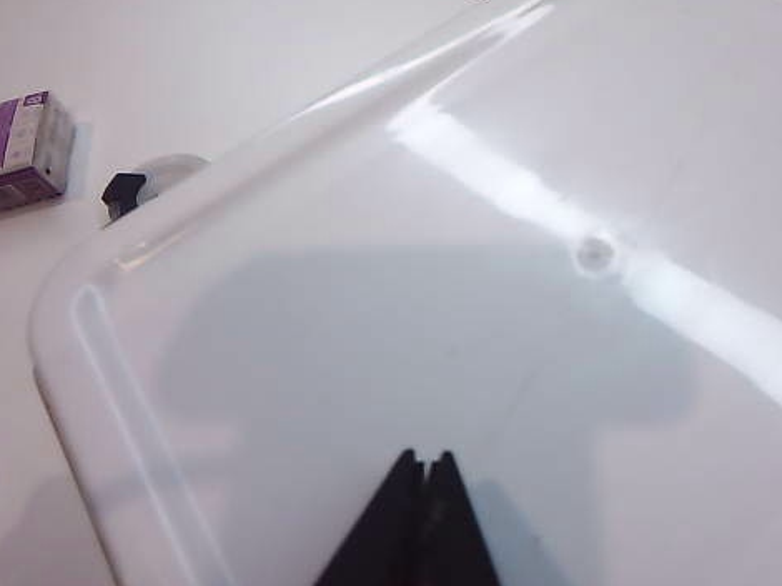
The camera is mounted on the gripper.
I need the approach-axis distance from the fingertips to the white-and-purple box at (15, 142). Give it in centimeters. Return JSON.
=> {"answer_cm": 25.4}
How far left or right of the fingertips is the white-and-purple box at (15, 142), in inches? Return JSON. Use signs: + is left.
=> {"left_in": 9.0}
